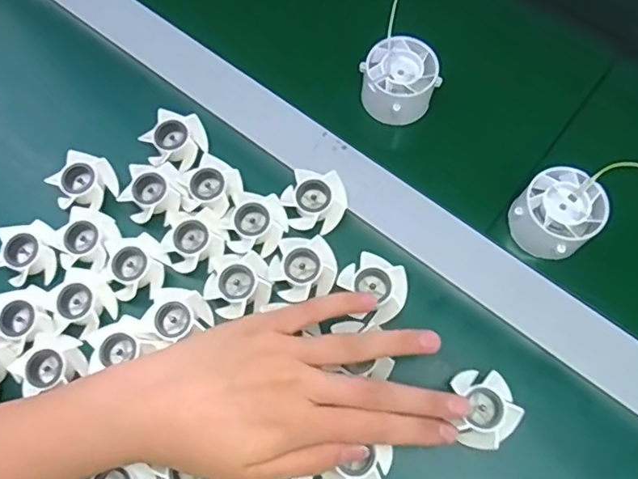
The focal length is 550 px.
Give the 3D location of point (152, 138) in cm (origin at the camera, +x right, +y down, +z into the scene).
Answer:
(-11.3, -6.8, 37.4)

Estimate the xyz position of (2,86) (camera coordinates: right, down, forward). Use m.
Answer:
(-0.235, -0.113, 0.406)

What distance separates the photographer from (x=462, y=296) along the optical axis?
1.154 feet

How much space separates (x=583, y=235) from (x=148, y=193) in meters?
0.28

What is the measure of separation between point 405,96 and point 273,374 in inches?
8.15

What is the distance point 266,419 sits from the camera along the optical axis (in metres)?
0.28

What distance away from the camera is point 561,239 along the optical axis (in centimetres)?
34.2

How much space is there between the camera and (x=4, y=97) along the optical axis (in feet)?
1.33

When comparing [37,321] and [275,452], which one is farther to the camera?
[37,321]

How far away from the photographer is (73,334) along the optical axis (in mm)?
344

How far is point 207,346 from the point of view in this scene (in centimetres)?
29.6

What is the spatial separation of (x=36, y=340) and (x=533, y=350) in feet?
0.99

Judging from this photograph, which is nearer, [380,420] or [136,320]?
[380,420]

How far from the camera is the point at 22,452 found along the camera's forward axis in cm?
27.6

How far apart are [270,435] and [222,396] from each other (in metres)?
0.03

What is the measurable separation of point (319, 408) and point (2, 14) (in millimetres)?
367

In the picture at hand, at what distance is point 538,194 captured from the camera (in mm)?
349

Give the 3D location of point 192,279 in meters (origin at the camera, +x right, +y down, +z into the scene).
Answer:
(-0.081, 0.025, 0.351)

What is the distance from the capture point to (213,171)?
1.192ft

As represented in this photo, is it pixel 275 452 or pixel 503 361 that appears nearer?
pixel 275 452

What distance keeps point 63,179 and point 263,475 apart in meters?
0.23
